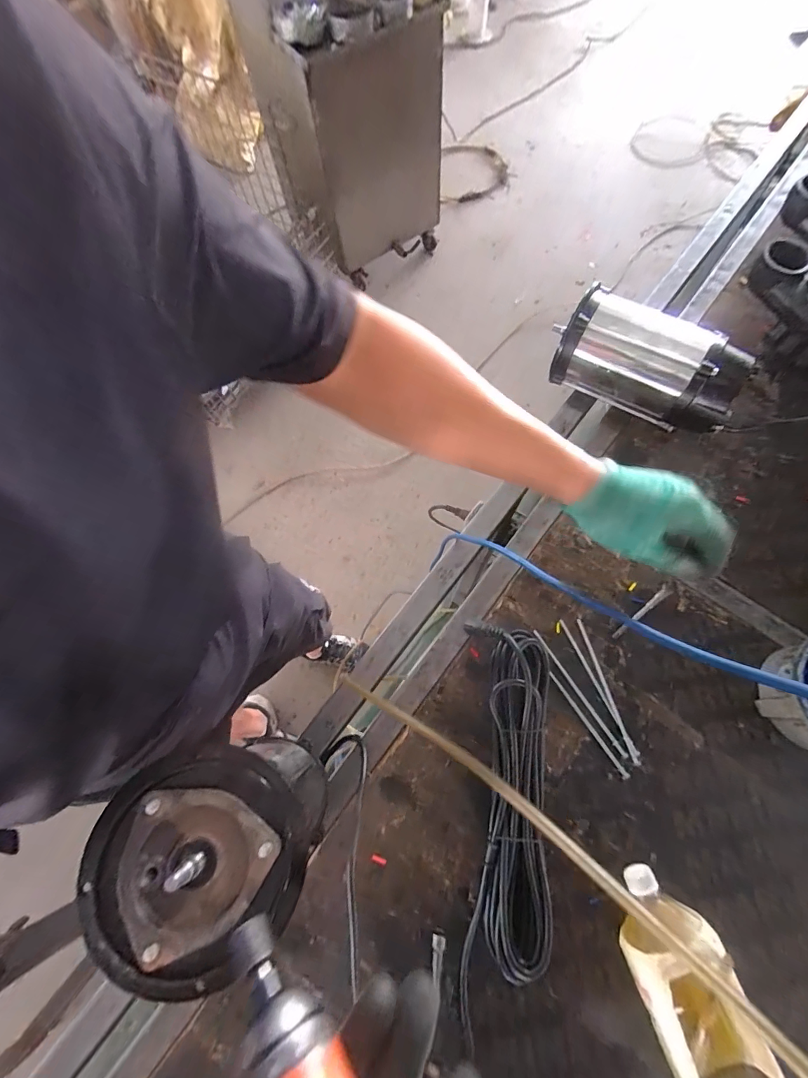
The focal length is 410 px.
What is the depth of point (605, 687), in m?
0.538
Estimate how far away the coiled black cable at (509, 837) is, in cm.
48.9
